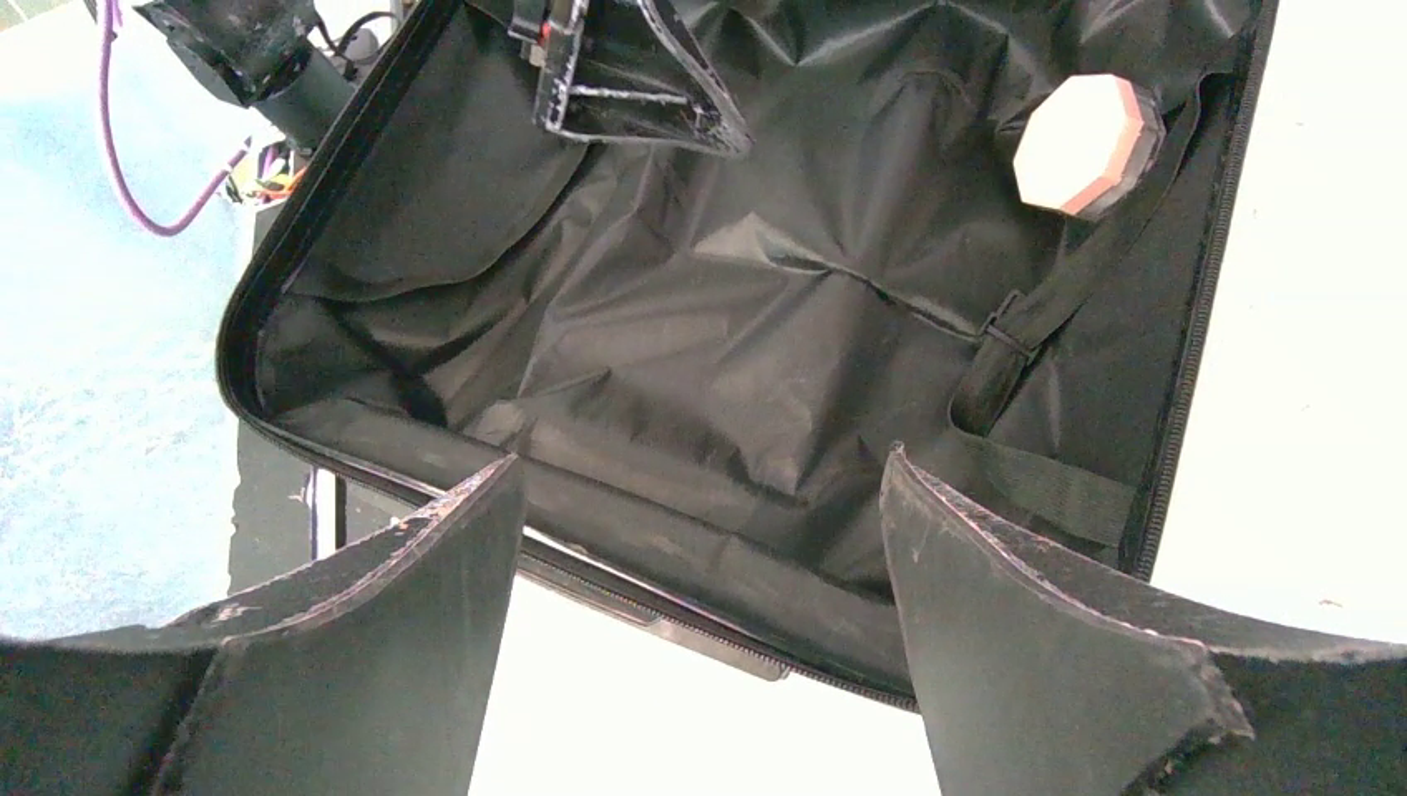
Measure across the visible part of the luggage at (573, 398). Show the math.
Actual size ≈ 38.9 cm
Opposite edges: (226, 398), (1190, 398)
Apparent size = 1190 − 226 = 964 px
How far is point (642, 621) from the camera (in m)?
0.263
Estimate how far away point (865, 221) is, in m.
0.366
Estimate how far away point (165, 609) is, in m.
0.424
